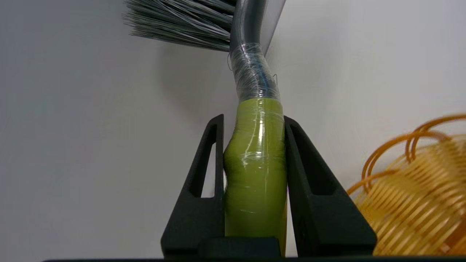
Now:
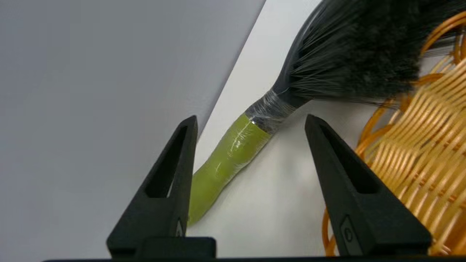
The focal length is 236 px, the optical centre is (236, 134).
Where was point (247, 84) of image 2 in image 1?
hidden
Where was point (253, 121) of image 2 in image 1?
moved
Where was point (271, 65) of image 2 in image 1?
hidden
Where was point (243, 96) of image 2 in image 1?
hidden
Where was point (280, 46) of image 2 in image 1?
hidden
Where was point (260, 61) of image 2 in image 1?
hidden
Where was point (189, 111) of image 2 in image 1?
hidden
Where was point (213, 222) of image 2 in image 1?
out of view
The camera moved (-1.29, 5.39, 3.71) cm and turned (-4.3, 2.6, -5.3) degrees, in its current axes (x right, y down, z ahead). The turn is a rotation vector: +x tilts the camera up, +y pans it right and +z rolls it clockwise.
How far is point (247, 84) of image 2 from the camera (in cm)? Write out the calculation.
Same point in image 1: hidden, so can't triangulate
Depth by eye ≈ 22.4 cm
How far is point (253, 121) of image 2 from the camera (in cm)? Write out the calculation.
Same point in image 1: it moved, so can't triangulate
Depth by eye ≈ 17.9 cm
